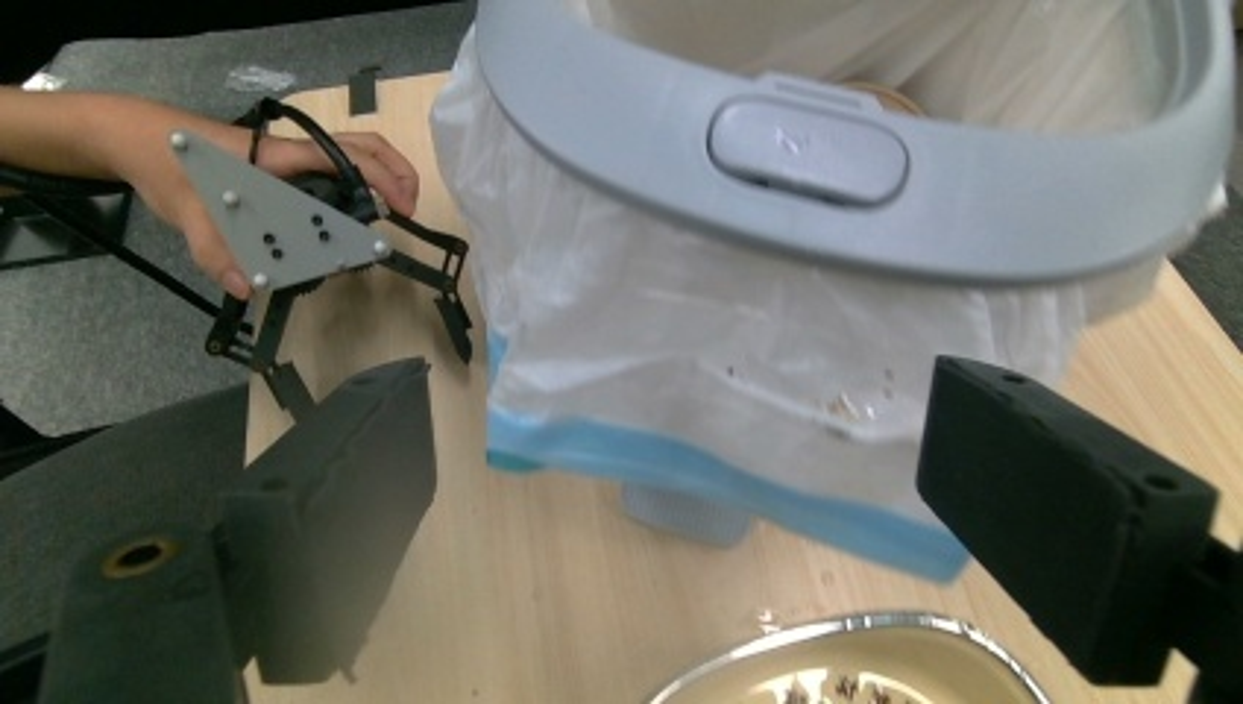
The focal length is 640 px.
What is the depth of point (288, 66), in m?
1.440
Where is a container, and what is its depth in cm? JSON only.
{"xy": [854, 664], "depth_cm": 21.5}
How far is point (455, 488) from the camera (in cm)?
35.0
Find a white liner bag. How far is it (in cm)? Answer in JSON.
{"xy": [705, 353], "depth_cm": 16.4}
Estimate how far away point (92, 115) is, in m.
0.312
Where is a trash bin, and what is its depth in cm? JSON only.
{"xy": [854, 162], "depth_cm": 13.1}
